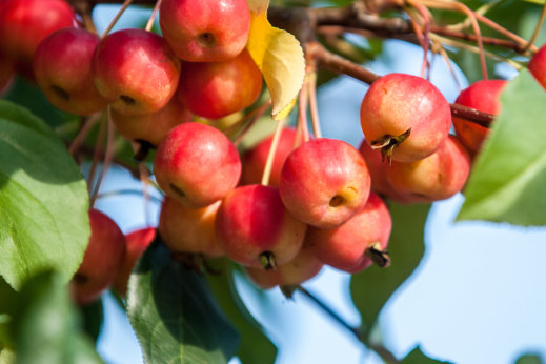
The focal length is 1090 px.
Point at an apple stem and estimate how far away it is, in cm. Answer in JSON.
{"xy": [273, 152], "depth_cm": 34.0}
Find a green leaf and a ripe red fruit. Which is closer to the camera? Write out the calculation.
Green leaf: pixel (543, 160), depth ≈ 24.9 cm
Ripe red fruit: pixel (324, 182), depth ≈ 30.0 cm
Compare the depths: 24.9 < 30.0
Closer: green leaf
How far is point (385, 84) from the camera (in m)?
0.298
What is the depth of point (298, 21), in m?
0.366
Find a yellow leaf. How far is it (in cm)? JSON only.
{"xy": [274, 54], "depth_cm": 31.1}
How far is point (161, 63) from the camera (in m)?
0.311
